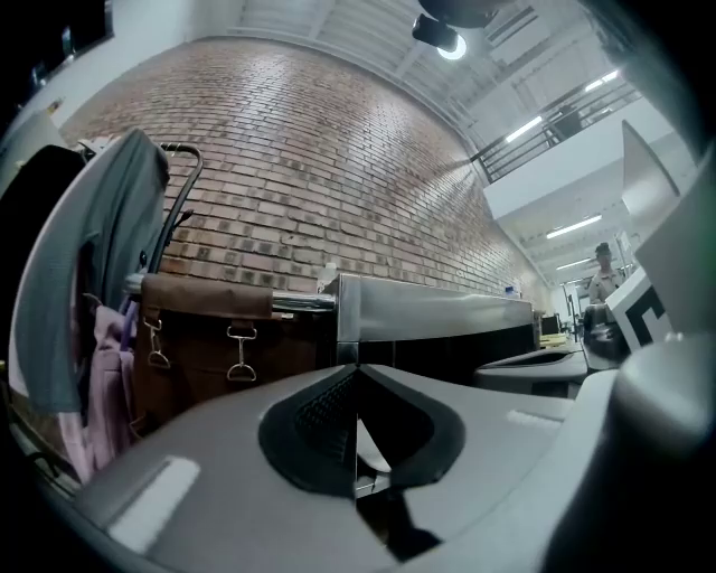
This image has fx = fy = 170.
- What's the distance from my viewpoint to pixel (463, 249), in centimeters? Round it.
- The camera is 130 cm from pixel (463, 249).
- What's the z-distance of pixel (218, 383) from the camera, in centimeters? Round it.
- Looks like 14 cm.
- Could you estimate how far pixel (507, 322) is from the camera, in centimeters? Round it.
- Close to 34 cm.
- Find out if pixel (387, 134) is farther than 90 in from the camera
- No
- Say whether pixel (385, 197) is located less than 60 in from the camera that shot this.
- Yes
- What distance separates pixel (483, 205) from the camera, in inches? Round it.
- Roughly 79 in from the viewpoint.
